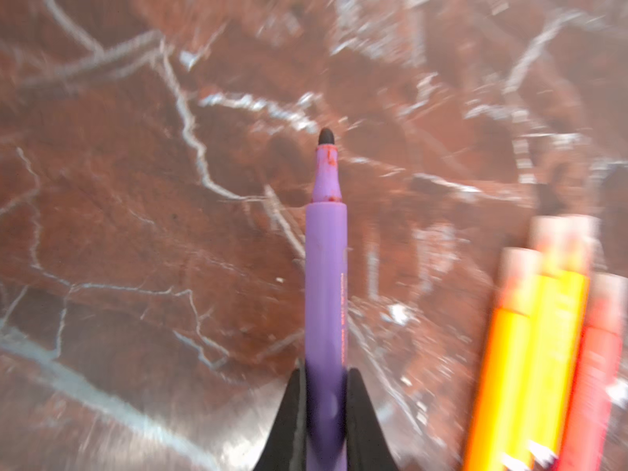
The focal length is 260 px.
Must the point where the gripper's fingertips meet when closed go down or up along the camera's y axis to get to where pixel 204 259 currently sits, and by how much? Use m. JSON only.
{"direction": "up", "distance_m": 0.041}

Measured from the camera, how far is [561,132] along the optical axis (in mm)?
172

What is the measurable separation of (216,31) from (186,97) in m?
0.035

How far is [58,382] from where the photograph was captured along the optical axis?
108mm

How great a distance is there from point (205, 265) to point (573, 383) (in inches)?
8.79

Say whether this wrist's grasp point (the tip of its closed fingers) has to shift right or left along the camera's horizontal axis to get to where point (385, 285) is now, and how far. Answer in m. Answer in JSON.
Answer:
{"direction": "right", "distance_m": 0.033}

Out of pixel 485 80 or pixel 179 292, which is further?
pixel 485 80

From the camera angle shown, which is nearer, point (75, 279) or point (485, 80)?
point (75, 279)

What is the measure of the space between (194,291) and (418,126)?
5.60 inches

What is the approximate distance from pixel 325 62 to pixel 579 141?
0.184 m

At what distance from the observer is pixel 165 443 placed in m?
0.113

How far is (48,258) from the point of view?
0.362 ft

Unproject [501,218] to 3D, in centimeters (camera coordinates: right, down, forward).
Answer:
(11.5, -1.0, 15.5)

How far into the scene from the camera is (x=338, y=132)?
13.8 centimetres

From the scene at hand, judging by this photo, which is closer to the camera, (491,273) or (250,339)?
(250,339)

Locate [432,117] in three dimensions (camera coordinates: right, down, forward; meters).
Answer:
(0.070, -0.065, 0.151)

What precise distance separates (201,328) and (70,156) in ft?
0.281

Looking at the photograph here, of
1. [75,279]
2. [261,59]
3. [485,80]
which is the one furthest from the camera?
[485,80]

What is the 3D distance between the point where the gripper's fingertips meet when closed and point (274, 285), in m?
0.049

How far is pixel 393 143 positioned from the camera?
145 mm

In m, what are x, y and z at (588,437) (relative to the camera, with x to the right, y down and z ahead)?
(0.157, 0.108, 0.143)

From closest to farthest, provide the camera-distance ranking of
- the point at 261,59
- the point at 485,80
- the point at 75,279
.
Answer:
the point at 75,279, the point at 261,59, the point at 485,80

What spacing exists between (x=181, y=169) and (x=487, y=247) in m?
0.169

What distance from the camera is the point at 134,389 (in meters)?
0.113

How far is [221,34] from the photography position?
130 mm

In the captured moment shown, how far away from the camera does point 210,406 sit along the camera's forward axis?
0.117 m

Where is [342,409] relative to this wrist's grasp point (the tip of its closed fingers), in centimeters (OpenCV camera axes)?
(0.4, -0.1, -1.4)
